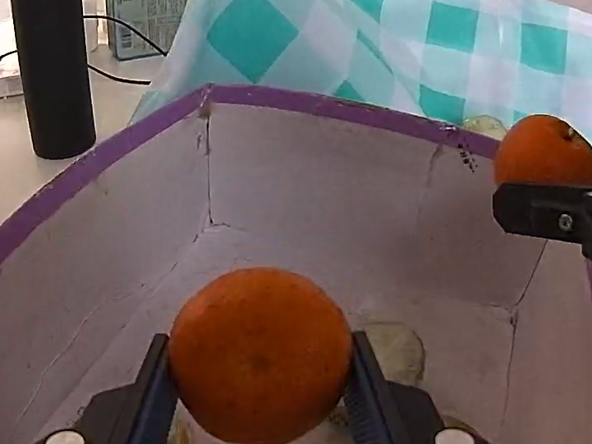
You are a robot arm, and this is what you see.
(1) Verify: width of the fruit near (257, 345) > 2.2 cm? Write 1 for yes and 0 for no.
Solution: 1
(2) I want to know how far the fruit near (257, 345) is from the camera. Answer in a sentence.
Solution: The fruit near (257, 345) has a depth from the camera of 10.1 cm.
